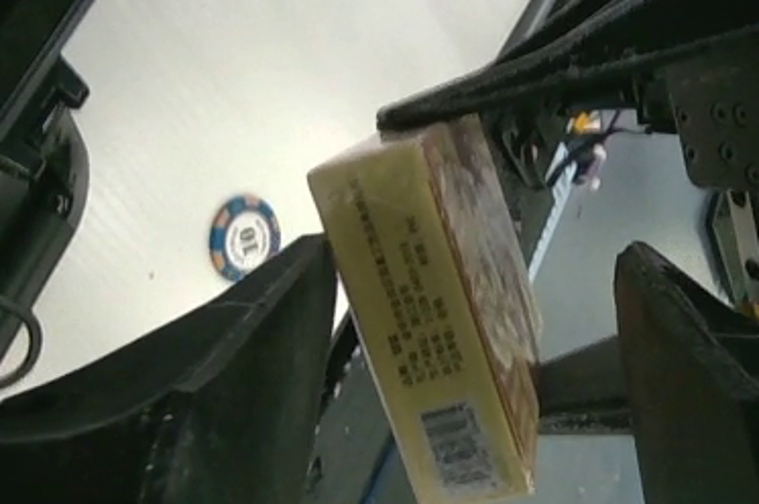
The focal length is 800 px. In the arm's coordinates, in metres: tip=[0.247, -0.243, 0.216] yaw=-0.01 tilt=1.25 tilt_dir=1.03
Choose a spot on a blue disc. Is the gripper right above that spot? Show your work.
Blue disc: at (245, 228)
Going straight down, the gripper lands at: (471, 261)
Offset right in the image ≈ 0.120 m, after correcting for the viewing angle (in raw pixels, the point is left of the landing spot)
Offset up in the image ≈ 0.008 m
Image right, in the arm's axes = (cos(yaw), sin(yaw)) = (cos(-0.01), sin(-0.01)) = (1.000, -0.010)
Image up, in the arm's axes = (-sin(yaw), cos(yaw)) = (0.010, 1.000)
Move = offset right × image right + offset up × image up = 0.120 × (1.000, -0.010) + 0.008 × (0.010, 1.000) = (0.120, 0.007) m
New position = tip + move = (0.247, -0.243) + (0.120, 0.007) = (0.367, -0.236) m
Distance to move = √(0.120² + 0.007²) = 0.120 m
Lined up (within 0.02 m)? 0.120 ≥ 0.02, so no
